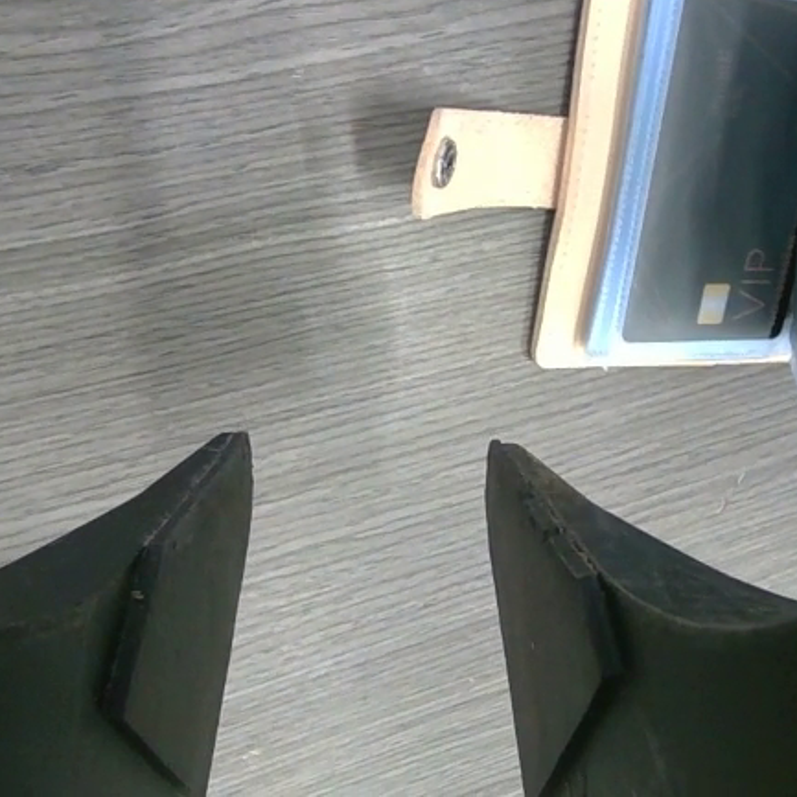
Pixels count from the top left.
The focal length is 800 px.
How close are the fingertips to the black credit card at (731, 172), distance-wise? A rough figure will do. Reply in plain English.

The gap between the jaw tips and the black credit card at (731, 172) is about 121 mm.

